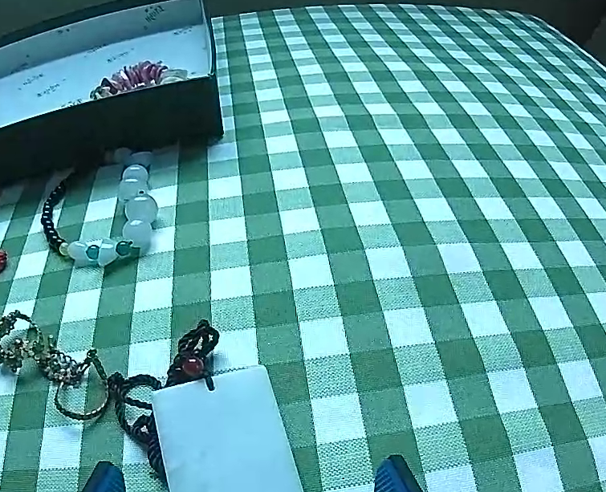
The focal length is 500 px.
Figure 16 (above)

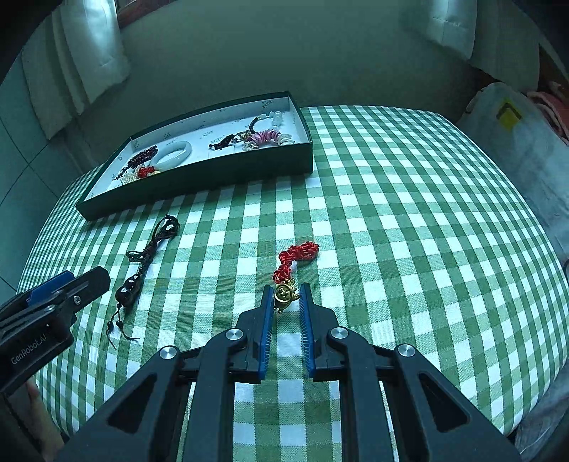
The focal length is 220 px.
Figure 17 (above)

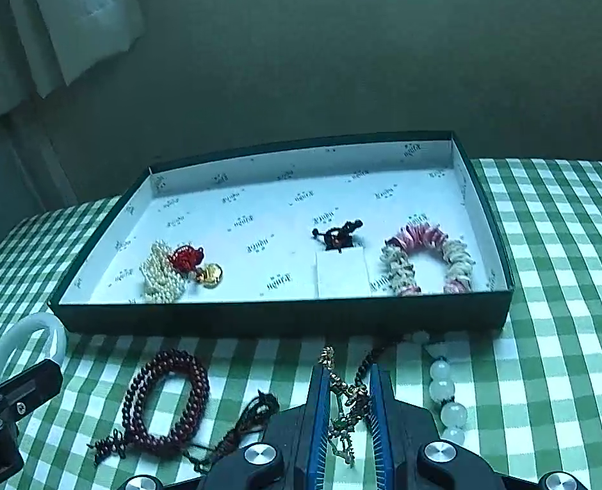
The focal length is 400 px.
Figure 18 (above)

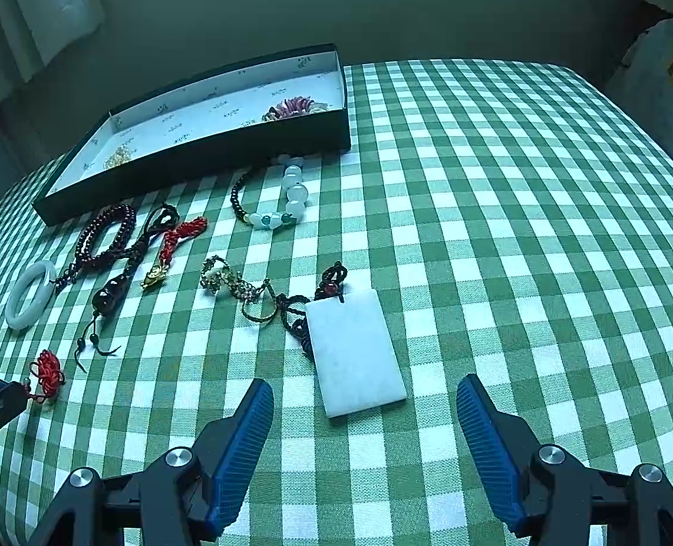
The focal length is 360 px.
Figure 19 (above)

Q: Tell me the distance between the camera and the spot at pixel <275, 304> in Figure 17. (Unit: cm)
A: 12.2 cm or so.
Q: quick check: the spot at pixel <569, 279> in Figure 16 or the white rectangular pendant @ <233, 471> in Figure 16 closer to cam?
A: That would be the white rectangular pendant @ <233, 471> in Figure 16.
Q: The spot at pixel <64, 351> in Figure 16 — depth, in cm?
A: The spot at pixel <64, 351> in Figure 16 sits about 15.5 cm away.
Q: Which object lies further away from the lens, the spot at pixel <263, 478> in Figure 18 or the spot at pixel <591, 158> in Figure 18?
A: The farther one is the spot at pixel <591, 158> in Figure 18.
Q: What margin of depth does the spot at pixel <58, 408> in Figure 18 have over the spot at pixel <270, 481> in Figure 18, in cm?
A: The gap is 15.7 cm.
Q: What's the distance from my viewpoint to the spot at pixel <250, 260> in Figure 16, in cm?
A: 18.3 cm from the camera.
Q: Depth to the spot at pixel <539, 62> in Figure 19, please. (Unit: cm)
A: I'd say 56.0 cm.
